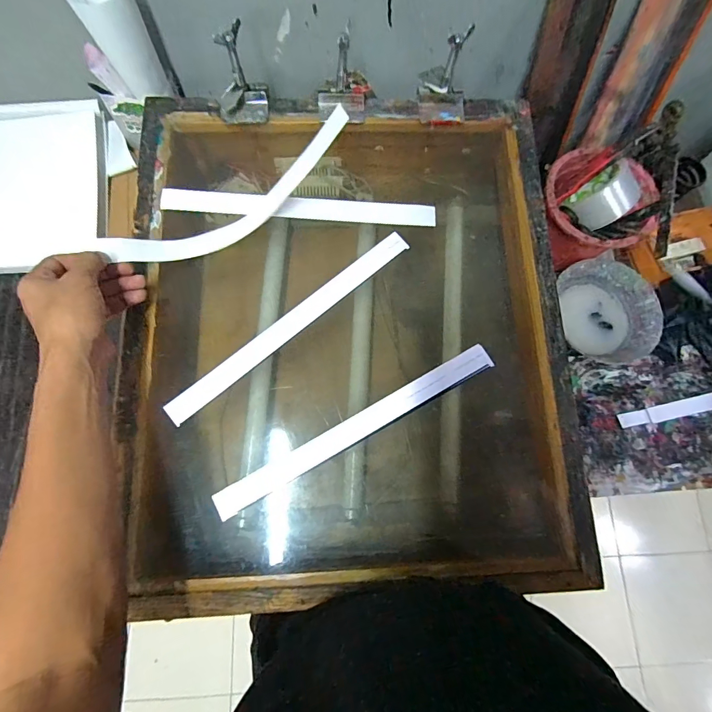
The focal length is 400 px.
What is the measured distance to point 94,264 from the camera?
38.2 cm

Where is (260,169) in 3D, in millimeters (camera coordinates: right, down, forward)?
(-146, -283, 611)

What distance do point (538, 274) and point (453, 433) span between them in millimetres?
222

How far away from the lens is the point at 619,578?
1.287m

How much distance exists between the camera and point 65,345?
33.3 cm

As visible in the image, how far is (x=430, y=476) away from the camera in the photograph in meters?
0.535

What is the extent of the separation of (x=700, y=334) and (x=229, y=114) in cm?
74.7

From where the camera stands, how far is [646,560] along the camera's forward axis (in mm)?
1451

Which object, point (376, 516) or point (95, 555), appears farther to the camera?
point (376, 516)

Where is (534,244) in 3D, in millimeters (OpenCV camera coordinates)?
(218, -137, 492)

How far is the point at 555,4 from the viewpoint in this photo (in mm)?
504

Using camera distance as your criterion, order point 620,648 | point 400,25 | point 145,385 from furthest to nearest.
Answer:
point 620,648, point 400,25, point 145,385

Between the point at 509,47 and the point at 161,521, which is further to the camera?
the point at 509,47

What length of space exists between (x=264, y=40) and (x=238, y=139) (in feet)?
0.452

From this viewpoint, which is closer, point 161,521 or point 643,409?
point 161,521

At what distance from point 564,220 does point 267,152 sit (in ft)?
1.418

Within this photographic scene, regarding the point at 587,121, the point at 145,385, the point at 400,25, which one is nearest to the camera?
the point at 145,385

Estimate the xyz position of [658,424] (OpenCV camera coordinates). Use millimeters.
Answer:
(445, 101, 591)

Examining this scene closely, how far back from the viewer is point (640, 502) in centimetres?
145.9

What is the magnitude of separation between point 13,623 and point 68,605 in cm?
2.8

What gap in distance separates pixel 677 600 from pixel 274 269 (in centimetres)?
173.6

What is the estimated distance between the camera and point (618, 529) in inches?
59.24

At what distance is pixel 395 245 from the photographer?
482 millimetres
